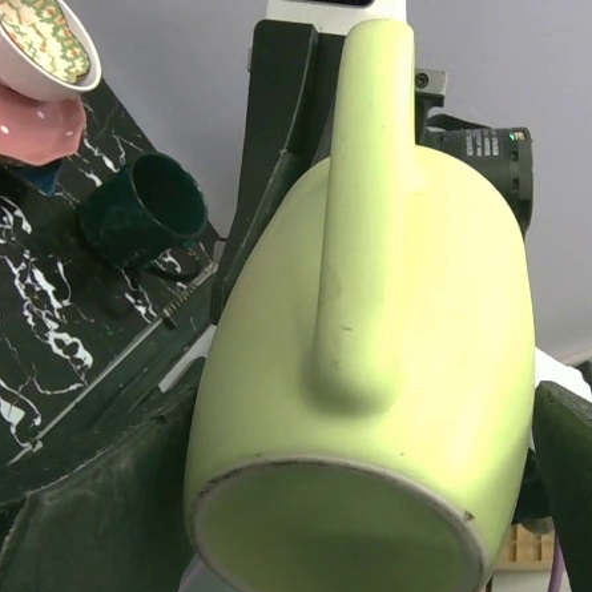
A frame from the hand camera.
Q1. Check whether the width of the dark green mug at pixel (144, 213) is under 0.037 m.
A1. no

Q2. How long is the dark green mug at pixel (144, 213)? Use m. Tell me briefly.
A2. About 0.116 m.

Q3. What's farther from the viewpoint: the pale yellow-green mug at pixel (358, 439) or the dark green mug at pixel (144, 213)? Answer in a sentence.
A3. The dark green mug is more distant.

